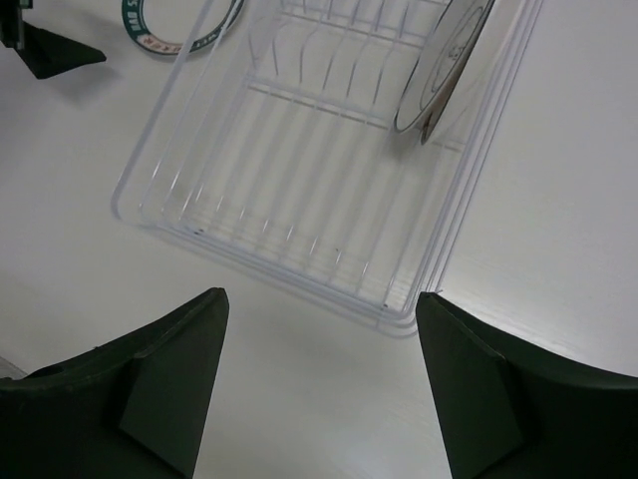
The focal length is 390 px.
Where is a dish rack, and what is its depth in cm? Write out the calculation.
Pixel: (271, 160)
Edges: (208, 55), (477, 173)
Apparent size = √((477 − 208)² + (173 − 55)²) = 294 px
Real size ≈ 37.0 cm
Distance from the camera = focal length × real size ÷ apparent size = 390 × 37.0 ÷ 294 = 49.1 cm
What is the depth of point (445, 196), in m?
0.431
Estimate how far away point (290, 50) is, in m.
0.497
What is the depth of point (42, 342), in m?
0.476
